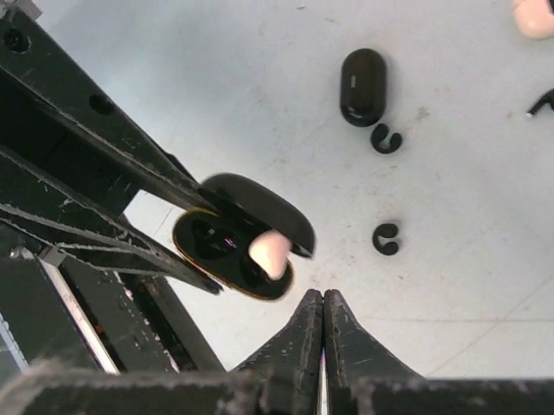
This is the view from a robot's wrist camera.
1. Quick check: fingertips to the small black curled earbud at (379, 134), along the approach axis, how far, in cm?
22.5
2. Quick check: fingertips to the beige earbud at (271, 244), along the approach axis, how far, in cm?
2.7
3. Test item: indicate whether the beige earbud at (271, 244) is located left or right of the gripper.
left
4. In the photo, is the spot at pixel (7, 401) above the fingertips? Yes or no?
no
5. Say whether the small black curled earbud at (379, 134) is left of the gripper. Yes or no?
no
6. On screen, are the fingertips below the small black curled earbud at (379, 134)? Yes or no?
yes
